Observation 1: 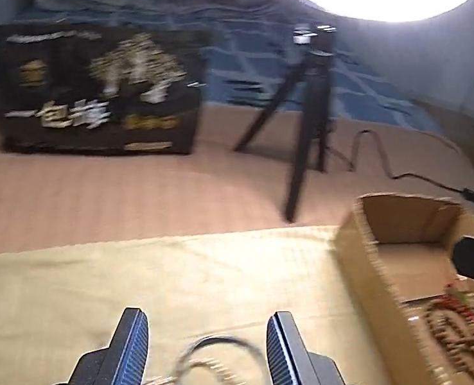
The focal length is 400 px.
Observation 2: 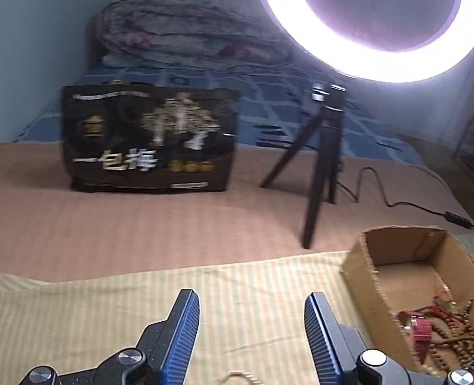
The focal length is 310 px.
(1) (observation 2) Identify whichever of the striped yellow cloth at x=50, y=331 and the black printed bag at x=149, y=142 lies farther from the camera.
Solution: black printed bag
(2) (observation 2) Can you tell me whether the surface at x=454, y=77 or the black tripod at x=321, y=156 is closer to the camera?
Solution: black tripod at x=321, y=156
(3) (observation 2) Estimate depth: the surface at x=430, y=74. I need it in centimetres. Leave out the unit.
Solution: 28.4
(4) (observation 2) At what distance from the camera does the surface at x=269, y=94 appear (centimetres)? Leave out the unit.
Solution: 91.2
